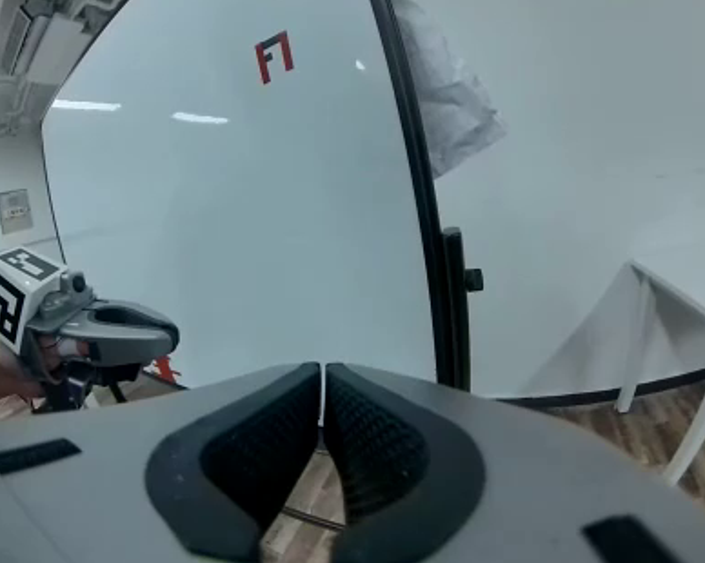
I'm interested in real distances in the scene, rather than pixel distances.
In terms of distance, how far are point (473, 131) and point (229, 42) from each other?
0.336 metres

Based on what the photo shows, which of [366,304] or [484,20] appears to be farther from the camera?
[484,20]

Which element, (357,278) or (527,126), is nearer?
(357,278)

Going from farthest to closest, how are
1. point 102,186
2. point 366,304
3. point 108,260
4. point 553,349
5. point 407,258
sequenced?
point 553,349 → point 108,260 → point 102,186 → point 366,304 → point 407,258

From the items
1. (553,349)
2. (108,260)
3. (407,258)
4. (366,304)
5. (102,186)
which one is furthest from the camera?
(553,349)

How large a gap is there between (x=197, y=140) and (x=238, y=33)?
0.168 metres

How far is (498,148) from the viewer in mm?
615

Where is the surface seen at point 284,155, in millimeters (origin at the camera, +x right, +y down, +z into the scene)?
(-82, -153, 301)

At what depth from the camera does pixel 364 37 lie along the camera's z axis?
22.1cm

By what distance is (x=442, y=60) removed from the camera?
23.1 centimetres

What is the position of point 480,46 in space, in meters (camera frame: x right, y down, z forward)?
(0.343, -0.566, 0.507)

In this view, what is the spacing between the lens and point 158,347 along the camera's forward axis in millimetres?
205

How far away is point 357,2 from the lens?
0.205 meters

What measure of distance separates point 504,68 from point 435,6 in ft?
0.795

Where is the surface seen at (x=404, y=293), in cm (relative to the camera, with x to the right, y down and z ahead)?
(6.0, 1.4, 32.2)

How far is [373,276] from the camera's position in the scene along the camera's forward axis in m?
0.327

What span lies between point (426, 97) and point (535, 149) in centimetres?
53.7

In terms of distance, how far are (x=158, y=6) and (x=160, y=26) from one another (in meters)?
0.048

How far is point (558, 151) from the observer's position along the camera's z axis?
581 mm

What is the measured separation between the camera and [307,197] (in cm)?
31.3

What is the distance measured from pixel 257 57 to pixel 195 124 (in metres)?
0.143

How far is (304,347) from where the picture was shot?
1.324 ft

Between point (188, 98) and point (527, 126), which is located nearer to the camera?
point (188, 98)
